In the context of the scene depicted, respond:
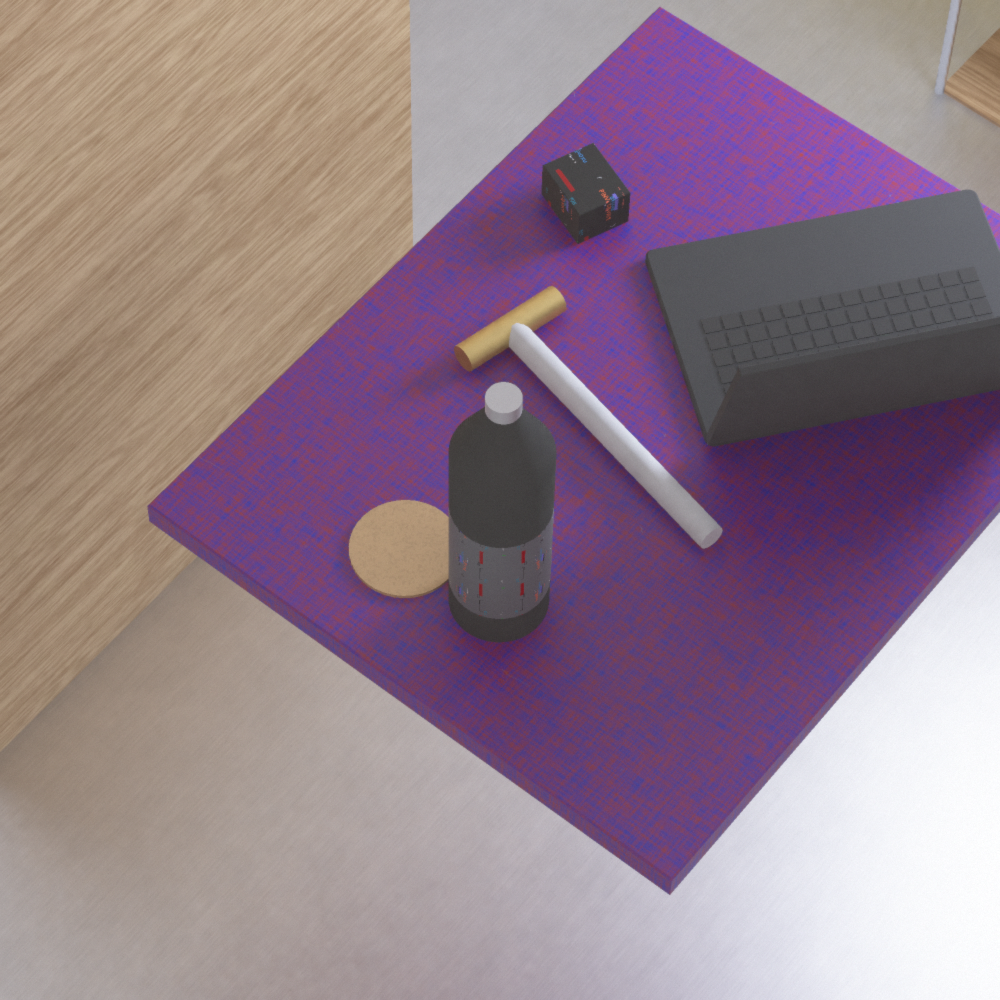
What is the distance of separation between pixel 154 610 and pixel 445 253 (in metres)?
0.948

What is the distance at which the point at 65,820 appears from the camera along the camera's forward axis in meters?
3.822

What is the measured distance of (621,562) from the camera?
298.8 centimetres

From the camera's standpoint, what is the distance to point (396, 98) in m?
3.759

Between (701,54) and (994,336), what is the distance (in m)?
0.533

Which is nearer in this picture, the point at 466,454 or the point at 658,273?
the point at 466,454

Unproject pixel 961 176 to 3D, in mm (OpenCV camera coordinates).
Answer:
(587, -412, 4331)

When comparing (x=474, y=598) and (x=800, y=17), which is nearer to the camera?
(x=474, y=598)

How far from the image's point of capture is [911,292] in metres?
3.134

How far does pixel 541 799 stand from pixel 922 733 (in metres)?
1.106

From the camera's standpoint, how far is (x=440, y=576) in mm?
2973

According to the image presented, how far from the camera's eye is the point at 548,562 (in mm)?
2884

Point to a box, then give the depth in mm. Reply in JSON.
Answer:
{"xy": [585, 193], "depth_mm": 3150}

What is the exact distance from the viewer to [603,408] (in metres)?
3.047

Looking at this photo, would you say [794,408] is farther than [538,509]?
Yes

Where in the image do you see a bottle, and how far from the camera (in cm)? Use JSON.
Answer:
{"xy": [500, 518], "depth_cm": 277.4}

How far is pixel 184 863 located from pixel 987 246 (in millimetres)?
1207

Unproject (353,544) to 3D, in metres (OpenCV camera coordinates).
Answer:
(-0.129, 0.039, 2.990)

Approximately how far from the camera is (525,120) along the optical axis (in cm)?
437.1
